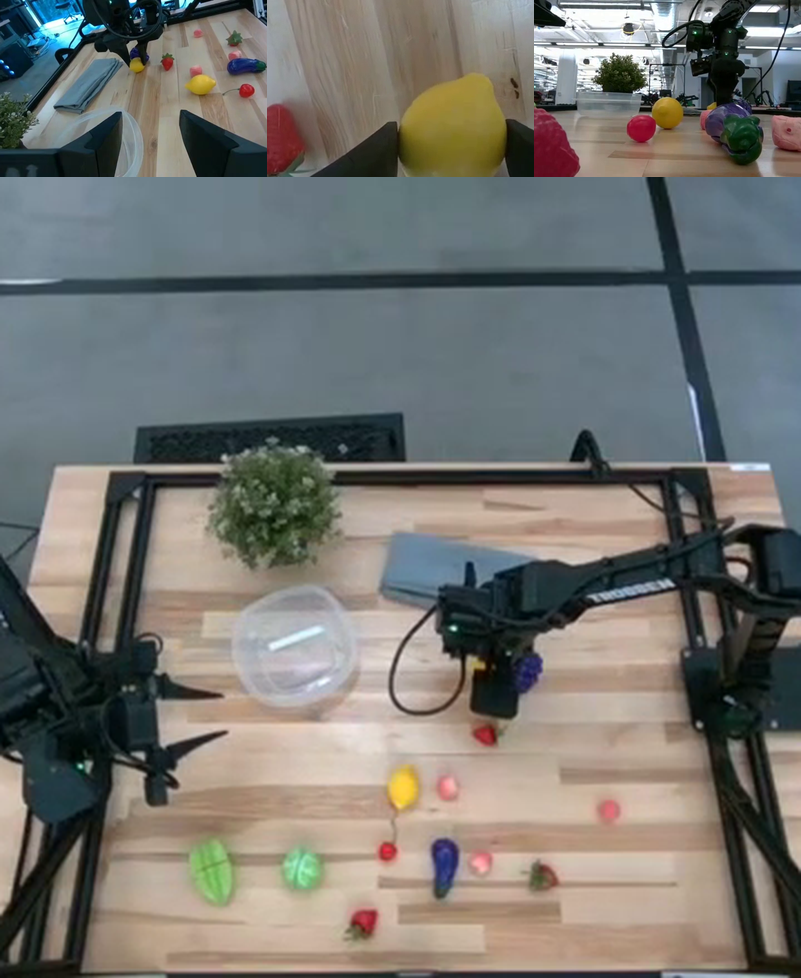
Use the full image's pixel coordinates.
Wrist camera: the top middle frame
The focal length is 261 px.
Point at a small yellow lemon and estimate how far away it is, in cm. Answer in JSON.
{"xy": [452, 136], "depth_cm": 9.1}
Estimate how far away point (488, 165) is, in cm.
9.3
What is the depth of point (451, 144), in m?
0.091
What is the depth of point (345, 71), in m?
0.128
